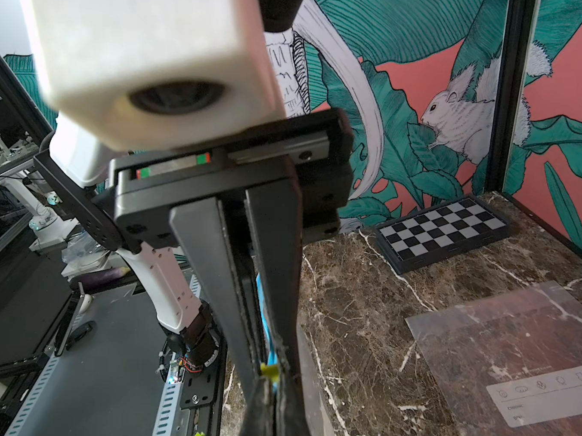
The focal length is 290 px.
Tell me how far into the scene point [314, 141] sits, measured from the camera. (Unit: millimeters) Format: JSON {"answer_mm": 124}
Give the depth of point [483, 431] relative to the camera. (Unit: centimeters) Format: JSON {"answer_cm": 41.5}
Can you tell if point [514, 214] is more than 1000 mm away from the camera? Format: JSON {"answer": false}
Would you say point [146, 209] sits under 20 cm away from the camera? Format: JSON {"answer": true}
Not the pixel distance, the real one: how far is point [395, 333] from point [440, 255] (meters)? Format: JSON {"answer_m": 0.196}
